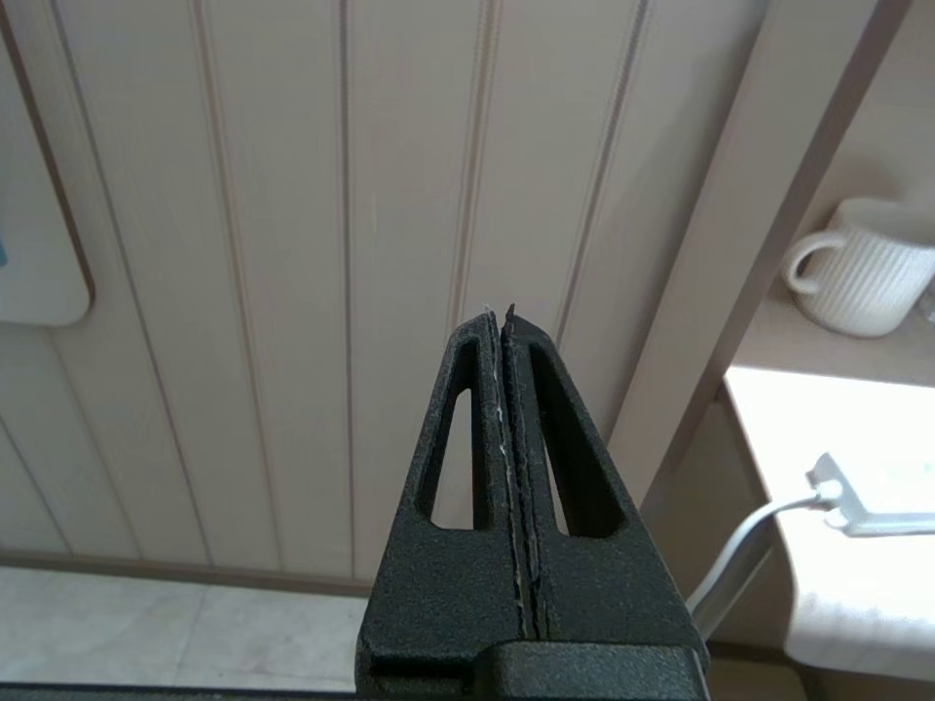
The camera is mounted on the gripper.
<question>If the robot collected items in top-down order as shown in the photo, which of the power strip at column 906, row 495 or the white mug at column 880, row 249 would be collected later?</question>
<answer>the power strip</answer>
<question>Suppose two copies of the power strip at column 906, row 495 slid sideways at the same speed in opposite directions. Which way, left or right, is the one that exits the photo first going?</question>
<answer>right</answer>
